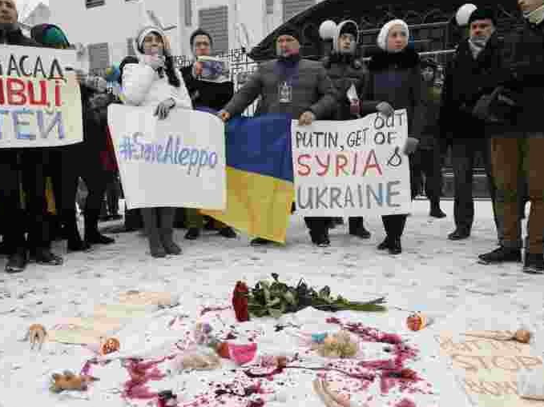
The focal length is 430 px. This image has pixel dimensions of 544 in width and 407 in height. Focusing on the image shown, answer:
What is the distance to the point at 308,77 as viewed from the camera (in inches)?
154

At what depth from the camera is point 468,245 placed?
390 cm

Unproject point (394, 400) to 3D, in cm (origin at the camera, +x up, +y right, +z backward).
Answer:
(-66, 41, -142)

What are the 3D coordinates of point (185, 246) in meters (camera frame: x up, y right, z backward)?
(-0.41, -0.82, -4.09)

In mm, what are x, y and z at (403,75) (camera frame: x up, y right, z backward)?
(1094, 1127, -3764)

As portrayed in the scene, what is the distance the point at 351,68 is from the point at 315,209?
1.63m

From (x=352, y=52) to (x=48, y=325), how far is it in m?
3.76

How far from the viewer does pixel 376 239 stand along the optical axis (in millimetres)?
4278

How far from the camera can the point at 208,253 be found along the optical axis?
3.79 metres

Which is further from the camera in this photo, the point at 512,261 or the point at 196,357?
the point at 512,261

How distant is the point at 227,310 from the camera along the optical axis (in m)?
2.32

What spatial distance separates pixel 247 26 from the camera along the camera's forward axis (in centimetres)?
1476

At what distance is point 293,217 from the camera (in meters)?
5.96

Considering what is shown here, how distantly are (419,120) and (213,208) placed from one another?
1.94m

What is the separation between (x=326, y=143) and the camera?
3891 millimetres

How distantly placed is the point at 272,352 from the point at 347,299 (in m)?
0.81

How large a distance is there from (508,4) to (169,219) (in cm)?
912

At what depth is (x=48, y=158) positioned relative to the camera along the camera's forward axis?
11.9 feet

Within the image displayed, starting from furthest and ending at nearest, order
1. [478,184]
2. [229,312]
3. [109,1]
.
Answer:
[109,1], [478,184], [229,312]

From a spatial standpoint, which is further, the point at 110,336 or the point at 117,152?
the point at 117,152

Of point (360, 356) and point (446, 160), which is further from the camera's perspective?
point (446, 160)

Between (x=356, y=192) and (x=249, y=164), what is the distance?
1.01 metres

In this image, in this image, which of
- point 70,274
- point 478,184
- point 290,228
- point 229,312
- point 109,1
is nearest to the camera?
point 229,312
